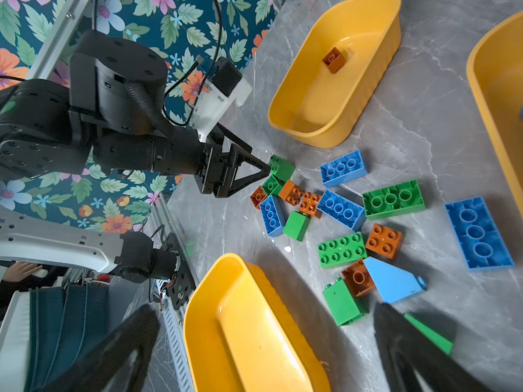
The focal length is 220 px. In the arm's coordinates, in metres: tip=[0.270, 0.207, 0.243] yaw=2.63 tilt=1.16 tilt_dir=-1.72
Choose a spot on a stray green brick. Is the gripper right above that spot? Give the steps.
Stray green brick: pixel (347, 308)
Spot straight below the gripper: (388, 326)
Offset right in the image ≈ -0.032 m
Offset up in the image ≈ 0.018 m
Image right, in the arm's axes = (cos(yaw), sin(yaw)) = (cos(2.63), sin(2.63)) = (-0.872, 0.490)
Image up, in the arm's axes = (-sin(yaw), cos(yaw)) = (-0.490, -0.872)
Move = offset right × image right + offset up × image up = -0.032 × (-0.872, 0.490) + 0.018 × (-0.490, -0.872) = (0.019, -0.031) m
Goal = tip + move = (0.270, 0.207) + (0.019, -0.031) = (0.289, 0.176) m
Length of the move = √(0.019² + (-0.031)²) = 0.036 m
Lined up (within 0.02 m)? 0.036 ≥ 0.02, so no
